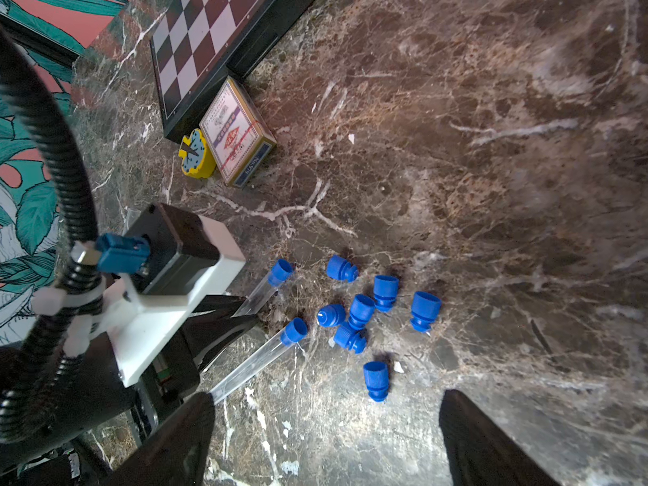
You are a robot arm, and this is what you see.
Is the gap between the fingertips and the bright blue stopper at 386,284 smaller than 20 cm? yes
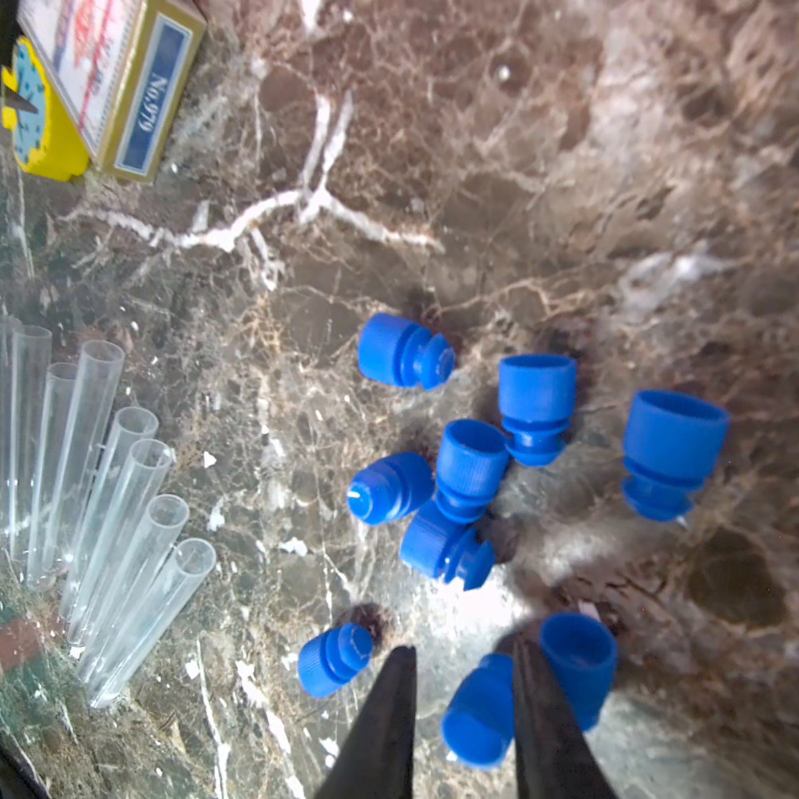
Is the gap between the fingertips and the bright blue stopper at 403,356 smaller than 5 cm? no
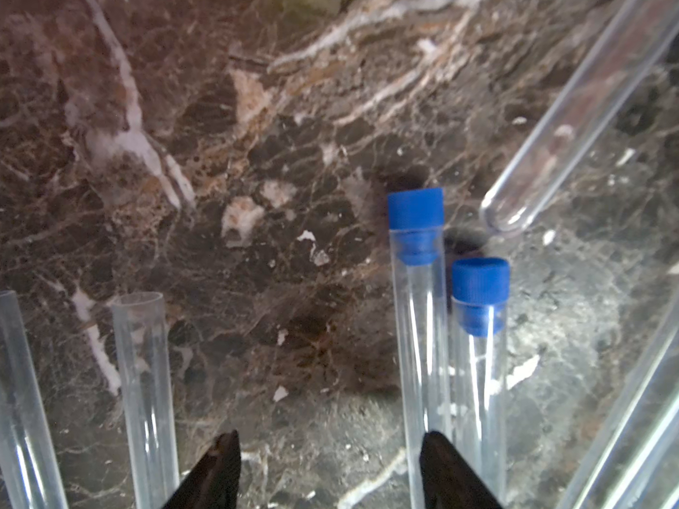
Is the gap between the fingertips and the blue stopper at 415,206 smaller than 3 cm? no
